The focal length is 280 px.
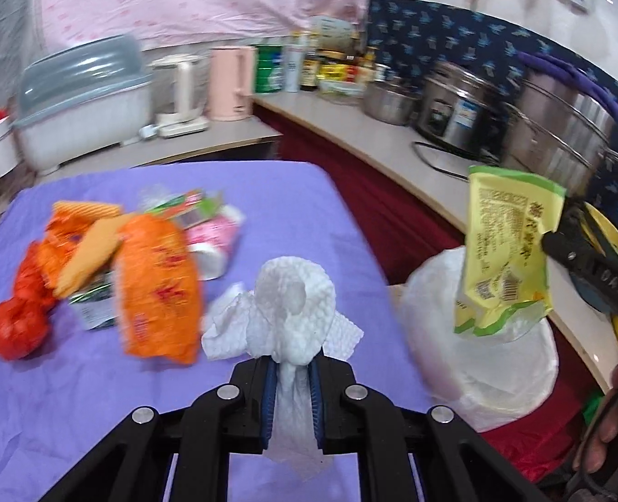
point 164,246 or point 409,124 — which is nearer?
point 164,246

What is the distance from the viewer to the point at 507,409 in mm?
220

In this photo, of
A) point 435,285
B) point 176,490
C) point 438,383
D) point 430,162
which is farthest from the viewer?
point 430,162

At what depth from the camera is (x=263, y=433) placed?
0.200 feet

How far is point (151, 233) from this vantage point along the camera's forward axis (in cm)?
23.5

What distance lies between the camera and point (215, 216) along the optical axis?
324 millimetres

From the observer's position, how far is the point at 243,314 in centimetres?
11.6

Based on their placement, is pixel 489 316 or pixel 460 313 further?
pixel 460 313

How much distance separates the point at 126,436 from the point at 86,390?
240 millimetres

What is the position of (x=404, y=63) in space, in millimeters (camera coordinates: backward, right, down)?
(-971, 425, -816)

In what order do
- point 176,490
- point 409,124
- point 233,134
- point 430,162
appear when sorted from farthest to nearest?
point 409,124 > point 233,134 > point 430,162 > point 176,490

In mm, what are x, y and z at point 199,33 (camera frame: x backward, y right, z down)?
(-676, -349, -738)

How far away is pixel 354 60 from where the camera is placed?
0.97 metres

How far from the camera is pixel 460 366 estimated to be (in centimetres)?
25.4

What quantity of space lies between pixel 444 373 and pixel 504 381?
8.5cm

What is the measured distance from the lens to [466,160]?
0.73 m

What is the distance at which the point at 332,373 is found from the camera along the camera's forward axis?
0.09 m

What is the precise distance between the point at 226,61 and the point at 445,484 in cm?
90.8

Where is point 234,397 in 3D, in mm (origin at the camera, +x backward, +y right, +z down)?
(-69, -21, 41)

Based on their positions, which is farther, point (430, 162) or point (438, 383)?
point (430, 162)

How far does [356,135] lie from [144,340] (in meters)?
0.65

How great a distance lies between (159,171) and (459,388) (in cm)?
58.2

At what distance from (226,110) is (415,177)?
59.6 centimetres
